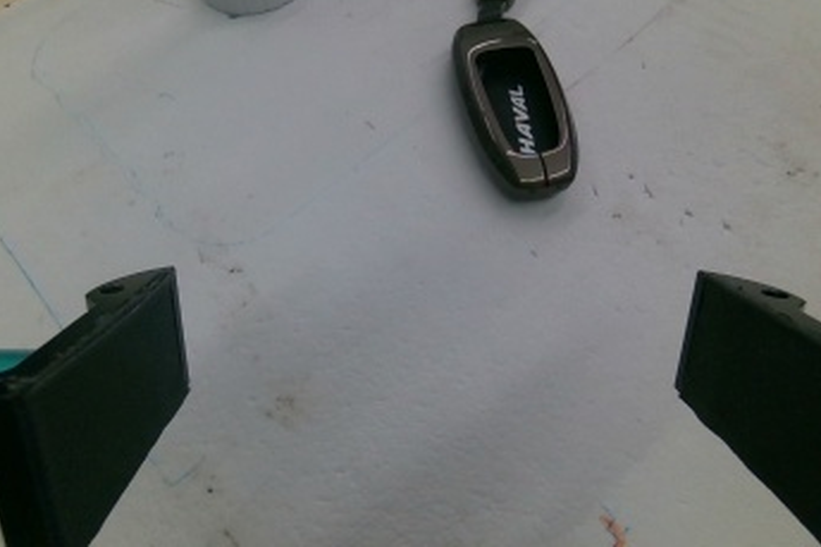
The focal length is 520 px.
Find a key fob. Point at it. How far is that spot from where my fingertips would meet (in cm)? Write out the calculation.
Where the fingertips would meet: at (426, 289), depth ~ 11.2 cm
Key fob: at (514, 99), depth ~ 20.6 cm
Forward = object depth - fingertip depth = 20.6 - 11.2 = 9.4 cm
Right of the fingertips ~ 4.4 cm
Down from the fingertips ~ -7.1 cm
Distance = sqrt(forward**2 + right**2 + down**2) = sqrt(9.4**2 + 4.4**2 + (-7.1)**2) = 12.6 cm
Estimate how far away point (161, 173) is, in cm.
21.8
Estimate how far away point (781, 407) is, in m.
0.073
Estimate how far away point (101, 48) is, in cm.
25.5
